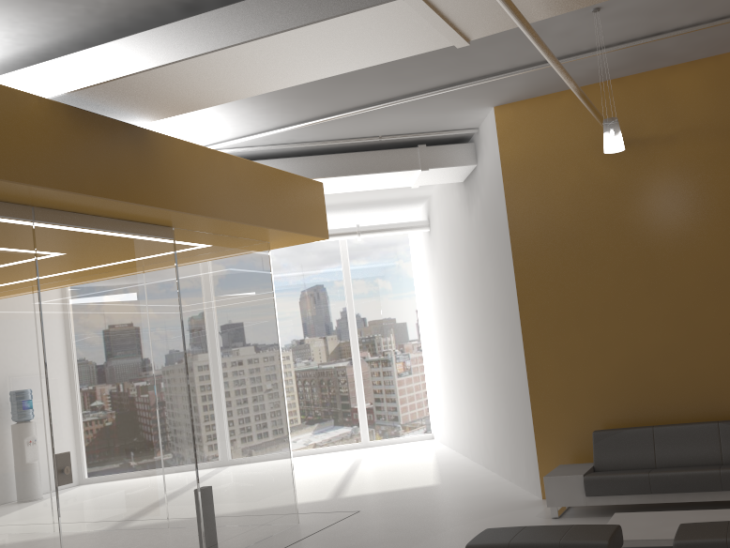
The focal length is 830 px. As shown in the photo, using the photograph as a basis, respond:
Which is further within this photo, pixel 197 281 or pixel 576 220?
pixel 576 220

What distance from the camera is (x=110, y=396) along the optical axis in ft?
23.6

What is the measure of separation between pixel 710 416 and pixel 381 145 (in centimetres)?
519

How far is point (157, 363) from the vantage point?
7.80 metres

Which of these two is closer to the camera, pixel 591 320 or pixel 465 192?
pixel 591 320

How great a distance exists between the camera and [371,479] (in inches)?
485

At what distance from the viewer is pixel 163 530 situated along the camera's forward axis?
7.52 metres

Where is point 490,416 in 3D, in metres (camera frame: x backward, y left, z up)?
(-11.43, -1.74, -1.98)

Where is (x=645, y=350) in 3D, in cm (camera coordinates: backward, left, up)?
(-873, -299, -82)

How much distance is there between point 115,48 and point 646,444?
6.12 meters

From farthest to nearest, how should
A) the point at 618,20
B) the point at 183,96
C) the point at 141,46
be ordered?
the point at 618,20
the point at 183,96
the point at 141,46

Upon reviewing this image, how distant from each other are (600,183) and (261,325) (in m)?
4.08

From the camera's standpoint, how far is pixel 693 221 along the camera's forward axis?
8583 millimetres

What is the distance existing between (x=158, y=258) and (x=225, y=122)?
75.7 inches

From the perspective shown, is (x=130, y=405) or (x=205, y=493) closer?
(x=130, y=405)

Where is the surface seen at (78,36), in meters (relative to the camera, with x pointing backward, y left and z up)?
(-6.62, 2.20, 1.83)

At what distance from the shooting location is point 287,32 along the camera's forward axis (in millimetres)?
5716

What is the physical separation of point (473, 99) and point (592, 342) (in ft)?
9.81

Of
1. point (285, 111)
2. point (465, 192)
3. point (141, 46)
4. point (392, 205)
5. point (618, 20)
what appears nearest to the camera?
point (141, 46)

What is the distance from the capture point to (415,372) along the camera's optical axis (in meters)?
17.3

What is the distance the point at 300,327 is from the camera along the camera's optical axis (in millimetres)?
17211

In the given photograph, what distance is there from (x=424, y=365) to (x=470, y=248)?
611 centimetres

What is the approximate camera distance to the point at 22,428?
250 inches
